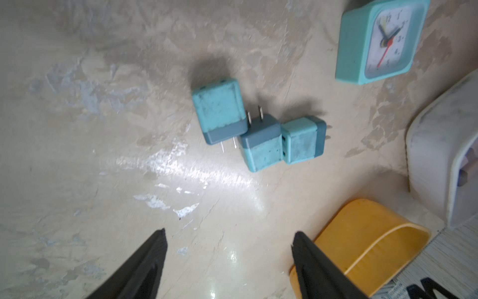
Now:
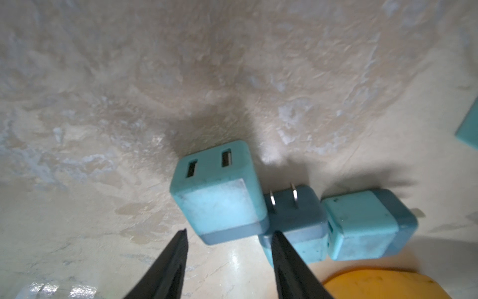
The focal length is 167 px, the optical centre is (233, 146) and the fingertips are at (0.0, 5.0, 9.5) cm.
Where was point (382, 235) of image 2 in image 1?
[310, 133]
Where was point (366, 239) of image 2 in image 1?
[303, 138]
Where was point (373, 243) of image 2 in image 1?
[307, 142]
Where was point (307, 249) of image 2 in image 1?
[271, 148]
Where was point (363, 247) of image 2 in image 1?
[303, 146]
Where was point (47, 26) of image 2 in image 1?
[127, 0]
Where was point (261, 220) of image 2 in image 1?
[243, 119]
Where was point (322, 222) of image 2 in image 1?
[277, 124]
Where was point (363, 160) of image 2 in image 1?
[295, 95]
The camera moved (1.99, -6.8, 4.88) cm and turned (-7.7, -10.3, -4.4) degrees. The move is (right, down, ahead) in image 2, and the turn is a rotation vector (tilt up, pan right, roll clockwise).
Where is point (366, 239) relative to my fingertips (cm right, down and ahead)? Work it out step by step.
Same point in image 1: (303, 138)
Lens distortion: small
Corrected for the turn = (303, 138) rotated by (7.7, 10.3, 4.4) degrees = (344, 121)
Parallax in y = 121 - 239 = -118 px
Pixels from centre = 121 - 146 = -25 px
Depth = (focal length · move down - pixels from centre · move ahead) / parallax = (167 · (-6.8) - (-25) · 4.88) / (-118) = (-1135.6 - (-122)) / (-118) = -1013.6 / (-118) = 8.6 cm
Right of the camera ≈ 6.9 cm
Down from the camera ≈ 4.5 cm
Offset = (right, down, depth) - fingertips = (6.9, 4.5, 8.6) - (0.0, 5.0, 9.5) = (6.9, -0.5, -0.9) cm
Would the fingertips close on that exact spot? no
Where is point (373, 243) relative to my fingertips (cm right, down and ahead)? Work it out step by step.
Same point in image 1: (307, 142)
Lens distortion: small
Corrected for the turn = (307, 142) rotated by (7.7, 10.3, 4.4) degrees = (349, 125)
Parallax in y = 125 - 243 = -118 px
Pixels from centre = 125 - 146 = -21 px
Depth = (focal length · move down - pixels from centre · move ahead) / parallax = (167 · (-6.8) - (-21) · 4.88) / (-118) = (-1135.6 - (-102.48)) / (-118) = -1033.12 / (-118) = 8.8 cm
Right of the camera ≈ 7.4 cm
Down from the camera ≈ 4.8 cm
Offset = (right, down, depth) - fingertips = (7.4, 4.8, 8.8) - (0.0, 5.0, 9.5) = (7.4, -0.2, -0.7) cm
Would the fingertips close on that exact spot? no
